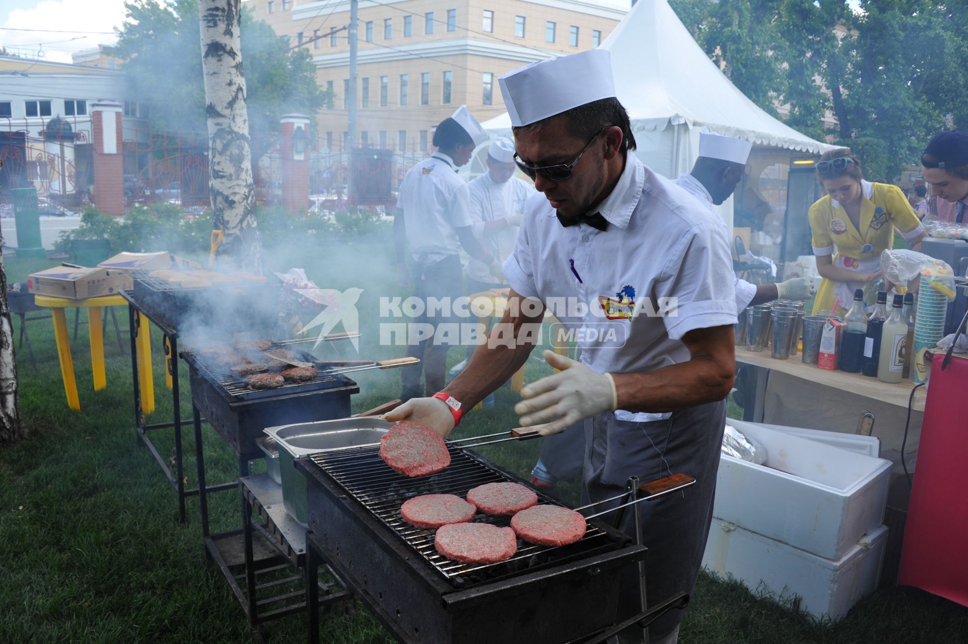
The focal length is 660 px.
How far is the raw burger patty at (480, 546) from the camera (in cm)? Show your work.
Endpoints: (434, 539), (517, 546)
Real span: about 20.3 cm
Apparent span = sqrt((517 - 434)^2 + (546 - 539)^2) = 83 px
Depth = focal length * real span / apparent span = 660 * 20.3 / 83 = 161.4 cm
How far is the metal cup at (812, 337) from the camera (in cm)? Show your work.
Endpoints: (815, 315), (805, 363)
Real span: about 29.0 cm
Apparent span = sqrt((815 - 805)^2 + (363 - 315)^2) = 49 px
Depth = focal length * real span / apparent span = 660 * 29.0 / 49 = 390.6 cm
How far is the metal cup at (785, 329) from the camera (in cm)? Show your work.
Endpoints: (784, 307), (783, 359)
Real span: about 31.8 cm
Apparent span = sqrt((784 - 783)^2 + (359 - 307)^2) = 52 px
Depth = focal length * real span / apparent span = 660 * 31.8 / 52 = 403.6 cm
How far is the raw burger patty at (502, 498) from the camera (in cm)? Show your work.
Endpoints: (466, 498), (537, 498)
Real span: about 20.6 cm
Apparent span = 537 - 466 = 71 px
Depth = focal length * real span / apparent span = 660 * 20.6 / 71 = 191.5 cm
